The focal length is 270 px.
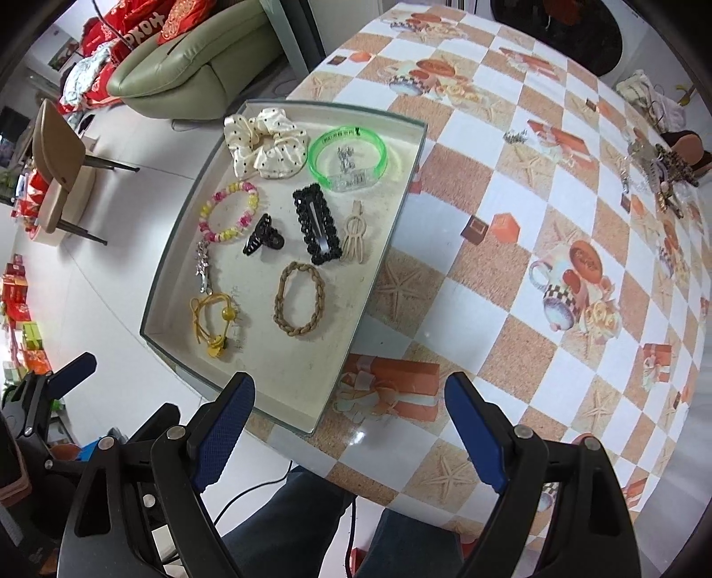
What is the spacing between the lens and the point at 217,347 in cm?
23.7

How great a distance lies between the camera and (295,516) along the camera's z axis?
0.936 feet

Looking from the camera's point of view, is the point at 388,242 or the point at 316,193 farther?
the point at 316,193

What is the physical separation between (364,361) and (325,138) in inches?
8.68

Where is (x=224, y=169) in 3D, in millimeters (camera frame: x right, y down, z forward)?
(-142, -154, 263)

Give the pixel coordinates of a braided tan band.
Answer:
(299, 299)

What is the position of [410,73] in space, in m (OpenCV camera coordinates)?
(0.079, -0.295, 0.250)

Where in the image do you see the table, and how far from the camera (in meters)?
(511, 284), 0.216 meters

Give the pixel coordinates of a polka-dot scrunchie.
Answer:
[266, 142]

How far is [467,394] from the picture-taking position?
91 millimetres

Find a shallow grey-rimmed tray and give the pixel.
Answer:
(382, 248)

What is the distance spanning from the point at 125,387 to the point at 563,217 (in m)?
1.567

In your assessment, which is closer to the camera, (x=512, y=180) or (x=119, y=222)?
(x=512, y=180)

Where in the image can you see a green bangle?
[347,153]

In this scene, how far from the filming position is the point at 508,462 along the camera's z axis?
6.0cm

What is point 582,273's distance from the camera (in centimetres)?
20.3

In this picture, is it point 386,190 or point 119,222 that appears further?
point 119,222

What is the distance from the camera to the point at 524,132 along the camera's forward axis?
21.9 cm

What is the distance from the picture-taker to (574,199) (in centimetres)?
20.8

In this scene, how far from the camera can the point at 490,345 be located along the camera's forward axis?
0.705 feet

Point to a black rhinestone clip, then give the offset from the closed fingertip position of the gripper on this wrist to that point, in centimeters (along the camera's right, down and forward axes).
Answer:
(316,224), offset (-3.0, -10.7, 10.5)

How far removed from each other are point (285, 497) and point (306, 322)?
0.298 metres

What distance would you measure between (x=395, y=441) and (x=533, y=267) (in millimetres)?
205
